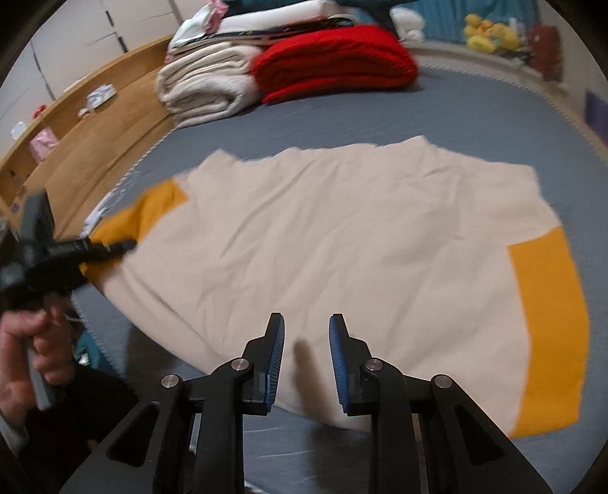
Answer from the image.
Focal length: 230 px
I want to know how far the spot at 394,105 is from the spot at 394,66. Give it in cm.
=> 16
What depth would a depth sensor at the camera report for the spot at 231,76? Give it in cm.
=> 68
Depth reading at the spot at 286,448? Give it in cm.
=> 17
